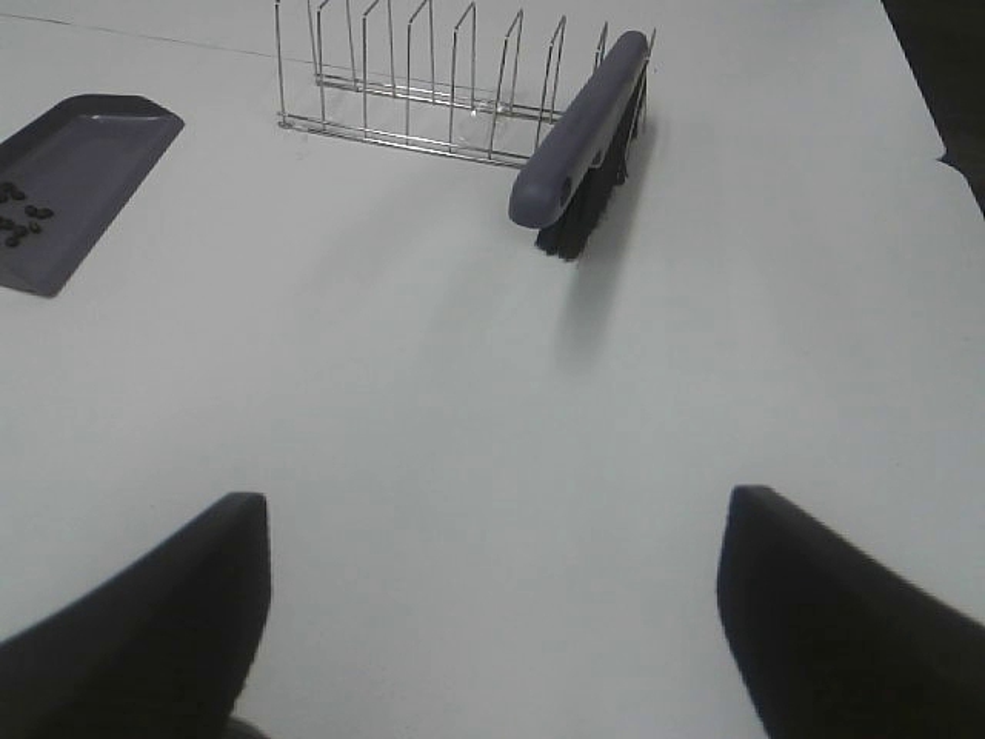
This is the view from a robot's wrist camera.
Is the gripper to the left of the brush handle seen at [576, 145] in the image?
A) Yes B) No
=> A) Yes
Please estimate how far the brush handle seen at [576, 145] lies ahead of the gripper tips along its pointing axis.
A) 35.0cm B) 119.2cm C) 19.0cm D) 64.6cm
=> A) 35.0cm
